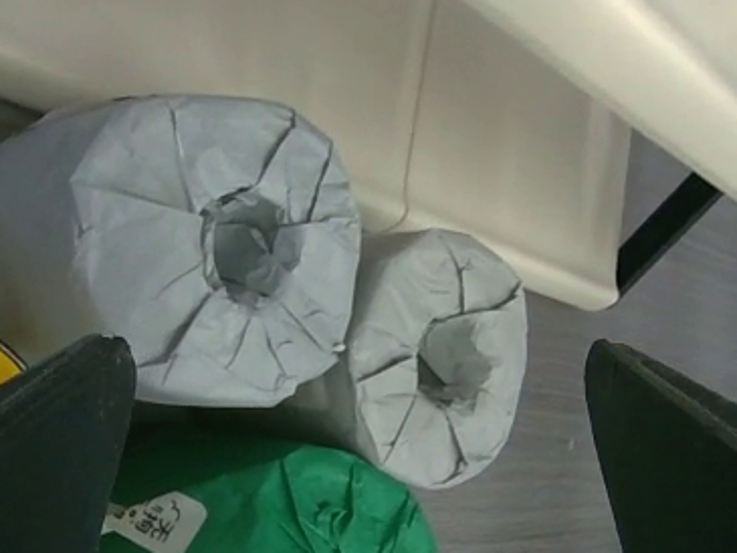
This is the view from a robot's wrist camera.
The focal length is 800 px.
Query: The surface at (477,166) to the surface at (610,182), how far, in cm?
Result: ~15.1 cm
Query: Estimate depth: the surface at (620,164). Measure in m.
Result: It's about 0.577 m away.
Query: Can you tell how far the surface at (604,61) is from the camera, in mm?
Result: 194 mm, roughly.
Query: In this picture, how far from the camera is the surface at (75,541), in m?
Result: It's 0.121 m away.
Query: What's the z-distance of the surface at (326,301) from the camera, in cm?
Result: It's about 26.9 cm away.
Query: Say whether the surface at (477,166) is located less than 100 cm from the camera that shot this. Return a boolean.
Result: true
